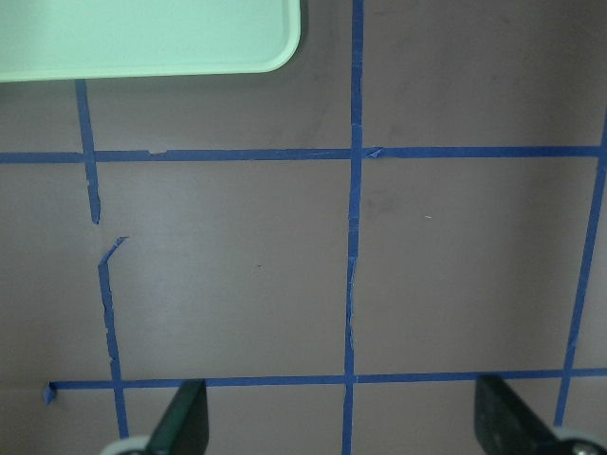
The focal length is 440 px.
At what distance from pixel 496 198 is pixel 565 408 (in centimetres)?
26.4

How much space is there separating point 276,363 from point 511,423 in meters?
0.37

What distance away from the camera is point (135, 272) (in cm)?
43.0

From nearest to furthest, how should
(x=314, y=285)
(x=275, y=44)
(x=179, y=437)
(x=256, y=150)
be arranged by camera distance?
(x=179, y=437) → (x=275, y=44) → (x=256, y=150) → (x=314, y=285)

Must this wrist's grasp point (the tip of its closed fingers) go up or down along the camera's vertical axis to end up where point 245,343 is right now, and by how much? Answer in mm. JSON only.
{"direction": "down", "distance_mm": 61}

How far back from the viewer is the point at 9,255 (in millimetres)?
421

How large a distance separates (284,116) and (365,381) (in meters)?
0.29

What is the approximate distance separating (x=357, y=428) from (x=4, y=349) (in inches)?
14.96

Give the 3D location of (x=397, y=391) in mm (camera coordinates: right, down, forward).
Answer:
(101, 176, 477)

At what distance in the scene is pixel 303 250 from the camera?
0.43m

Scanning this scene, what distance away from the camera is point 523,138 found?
411 mm

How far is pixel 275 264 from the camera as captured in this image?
1.424ft

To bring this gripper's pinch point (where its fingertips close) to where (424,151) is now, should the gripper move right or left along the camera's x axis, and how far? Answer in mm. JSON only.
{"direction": "right", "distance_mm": 99}

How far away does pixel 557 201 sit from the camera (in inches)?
16.85

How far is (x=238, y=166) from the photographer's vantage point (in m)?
0.41

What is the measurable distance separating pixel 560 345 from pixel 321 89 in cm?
36.8

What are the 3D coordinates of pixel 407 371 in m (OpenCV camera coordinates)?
(0.110, 0.152, 0.471)

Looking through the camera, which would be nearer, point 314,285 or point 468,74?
point 468,74

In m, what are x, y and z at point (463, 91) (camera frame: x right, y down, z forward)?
(0.143, -0.124, 0.397)

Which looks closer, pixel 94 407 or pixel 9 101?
pixel 9 101

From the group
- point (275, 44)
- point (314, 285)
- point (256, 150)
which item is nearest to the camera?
point (275, 44)

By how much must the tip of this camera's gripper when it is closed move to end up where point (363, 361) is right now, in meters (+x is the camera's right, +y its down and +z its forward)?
(0.050, 0.083, 0.306)

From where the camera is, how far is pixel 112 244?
1.384ft

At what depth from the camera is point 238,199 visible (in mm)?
415

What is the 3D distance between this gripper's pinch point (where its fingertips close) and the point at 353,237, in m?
0.28

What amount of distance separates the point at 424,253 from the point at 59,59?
0.38 meters

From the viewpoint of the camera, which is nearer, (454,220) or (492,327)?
(454,220)
